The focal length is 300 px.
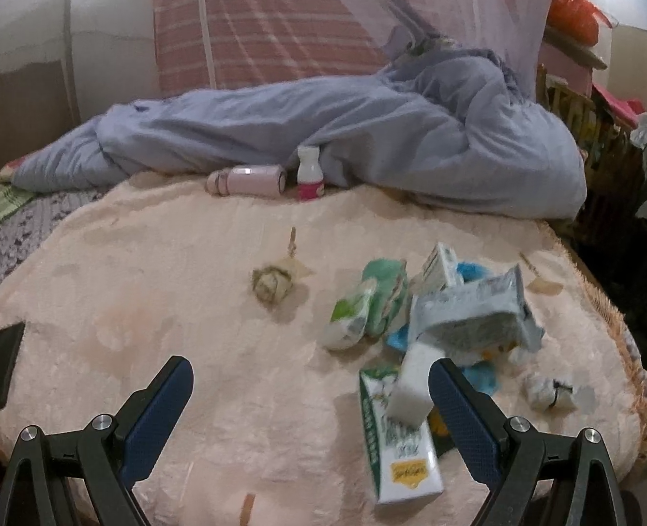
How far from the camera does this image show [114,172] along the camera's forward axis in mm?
630

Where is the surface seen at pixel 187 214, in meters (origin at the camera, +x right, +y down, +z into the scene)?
(-0.250, -0.092, 0.506)

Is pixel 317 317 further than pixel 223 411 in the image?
Yes

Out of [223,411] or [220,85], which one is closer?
[223,411]

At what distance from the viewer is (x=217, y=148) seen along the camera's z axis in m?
0.566

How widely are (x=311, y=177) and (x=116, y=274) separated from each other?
0.367 meters

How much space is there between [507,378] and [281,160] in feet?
1.704

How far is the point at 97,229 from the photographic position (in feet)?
1.508

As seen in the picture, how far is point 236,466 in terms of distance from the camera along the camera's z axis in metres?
0.190

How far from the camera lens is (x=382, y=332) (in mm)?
287

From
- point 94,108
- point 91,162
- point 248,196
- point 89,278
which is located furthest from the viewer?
point 94,108

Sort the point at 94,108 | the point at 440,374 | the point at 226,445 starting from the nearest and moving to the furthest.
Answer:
the point at 440,374 → the point at 226,445 → the point at 94,108

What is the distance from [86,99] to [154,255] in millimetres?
1780

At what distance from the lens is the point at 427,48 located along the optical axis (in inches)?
19.87

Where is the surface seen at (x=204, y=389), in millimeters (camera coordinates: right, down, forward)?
(-111, 118, 247)

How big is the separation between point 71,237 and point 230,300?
0.410 m

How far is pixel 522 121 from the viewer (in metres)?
0.413

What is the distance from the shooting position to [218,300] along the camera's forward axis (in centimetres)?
34.9

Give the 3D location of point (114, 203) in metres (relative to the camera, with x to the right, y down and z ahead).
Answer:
(-0.450, -0.137, 0.523)

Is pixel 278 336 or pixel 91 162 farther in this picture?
pixel 91 162

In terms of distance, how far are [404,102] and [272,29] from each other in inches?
45.48

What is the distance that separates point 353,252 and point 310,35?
4.327 feet

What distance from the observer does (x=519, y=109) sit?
427mm
